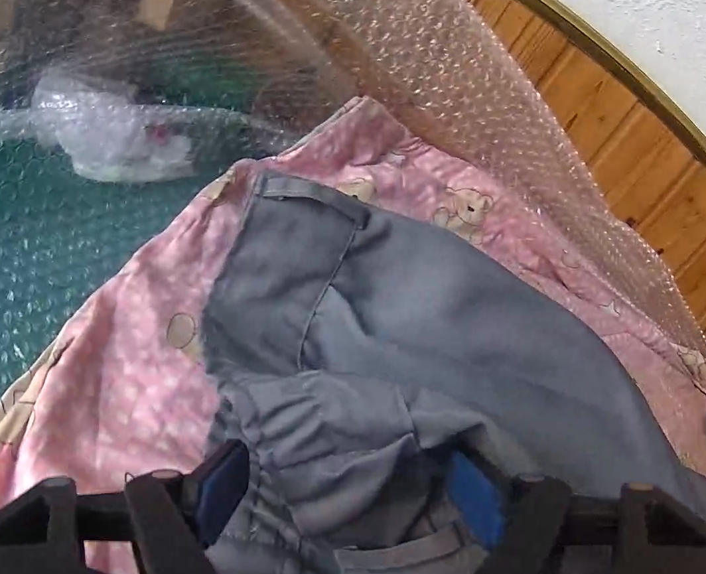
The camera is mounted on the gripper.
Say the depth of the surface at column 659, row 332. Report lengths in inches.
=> 18.6 inches or so.
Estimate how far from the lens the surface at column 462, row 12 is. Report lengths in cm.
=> I'd say 29.6 centimeters.
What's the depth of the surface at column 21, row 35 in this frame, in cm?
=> Maybe 24.7 centimeters.
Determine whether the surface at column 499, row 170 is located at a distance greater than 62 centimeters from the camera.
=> No.
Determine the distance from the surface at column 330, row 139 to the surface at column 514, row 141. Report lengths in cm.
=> About 14.1 centimeters apart.
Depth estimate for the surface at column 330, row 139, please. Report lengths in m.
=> Approximately 0.376 meters.
